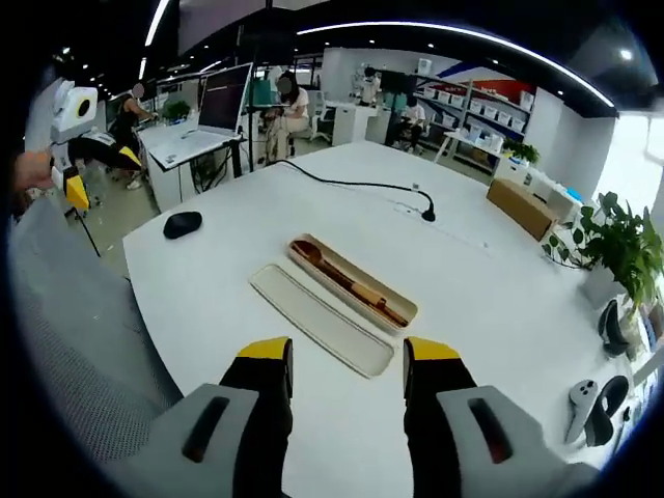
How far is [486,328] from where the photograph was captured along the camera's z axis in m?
0.295

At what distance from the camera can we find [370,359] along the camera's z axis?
25.1cm

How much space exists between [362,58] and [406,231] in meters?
6.589

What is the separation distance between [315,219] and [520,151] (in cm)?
351.3

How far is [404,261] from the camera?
0.404m

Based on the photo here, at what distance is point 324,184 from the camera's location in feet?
2.048

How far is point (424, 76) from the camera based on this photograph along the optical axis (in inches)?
169.79

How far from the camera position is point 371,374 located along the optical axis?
0.234 metres

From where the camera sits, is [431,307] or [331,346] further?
[431,307]

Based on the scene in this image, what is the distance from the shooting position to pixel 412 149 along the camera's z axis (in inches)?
165.99

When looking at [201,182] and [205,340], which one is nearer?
[205,340]

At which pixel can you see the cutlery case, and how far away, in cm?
(353, 295), 31.7 cm

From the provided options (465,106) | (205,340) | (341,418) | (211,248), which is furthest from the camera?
(465,106)

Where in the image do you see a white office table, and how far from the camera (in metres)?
(208, 270), 0.327 metres

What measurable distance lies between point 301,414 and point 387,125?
190.91 inches

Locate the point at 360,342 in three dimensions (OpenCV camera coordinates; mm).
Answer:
(22, 134, 269)

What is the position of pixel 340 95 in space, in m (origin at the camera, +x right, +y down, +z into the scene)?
(-0.083, -3.883, 4.943)

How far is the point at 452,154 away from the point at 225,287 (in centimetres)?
532.6

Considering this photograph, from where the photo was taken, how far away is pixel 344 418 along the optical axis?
0.615 feet
